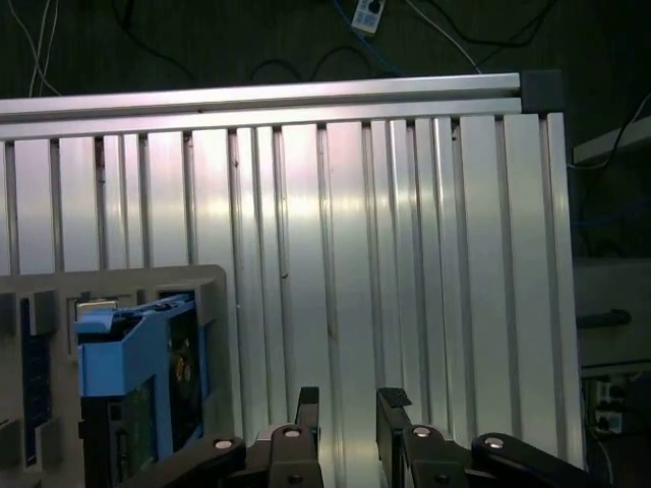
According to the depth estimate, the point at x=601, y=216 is 120.2 centimeters from the camera.
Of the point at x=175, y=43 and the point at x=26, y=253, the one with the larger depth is the point at x=175, y=43.
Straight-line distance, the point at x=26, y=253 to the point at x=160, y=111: 17.4 centimeters.
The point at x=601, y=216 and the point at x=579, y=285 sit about 53.8 centimeters from each other.
